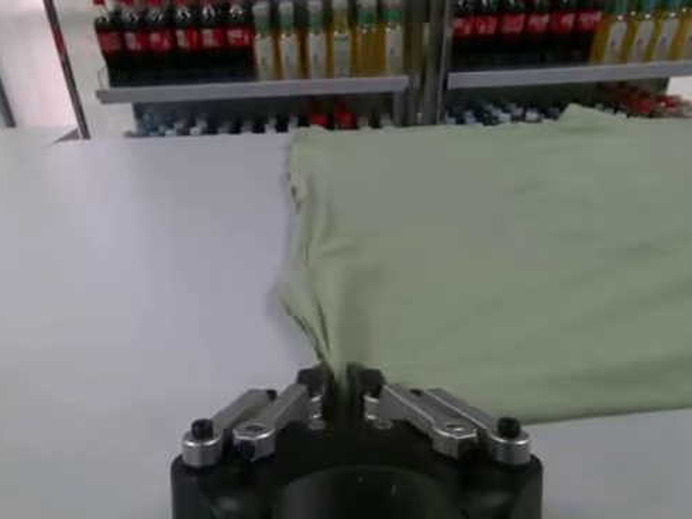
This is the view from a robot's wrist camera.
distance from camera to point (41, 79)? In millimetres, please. The depth is 1764 mm.
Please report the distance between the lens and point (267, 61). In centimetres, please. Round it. Roughly 117 cm.
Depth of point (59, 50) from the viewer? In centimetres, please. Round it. Around 108 cm.
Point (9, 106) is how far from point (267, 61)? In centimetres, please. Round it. Looks like 131 cm.
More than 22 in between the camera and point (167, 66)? yes
